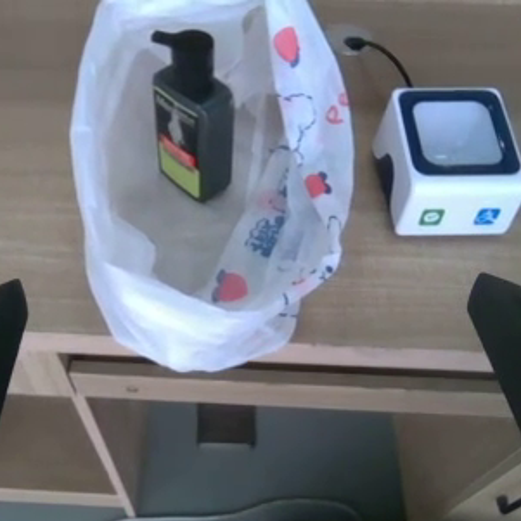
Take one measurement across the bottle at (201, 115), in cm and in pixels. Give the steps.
Real size ≈ 6.2 cm
Edges: (157, 118), (233, 113)
Apparent size = sqrt((233 - 157)^2 + (118 - 113)^2) = 76 px
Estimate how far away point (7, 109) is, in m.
0.572
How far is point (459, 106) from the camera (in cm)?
47.0
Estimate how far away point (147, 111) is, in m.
0.534
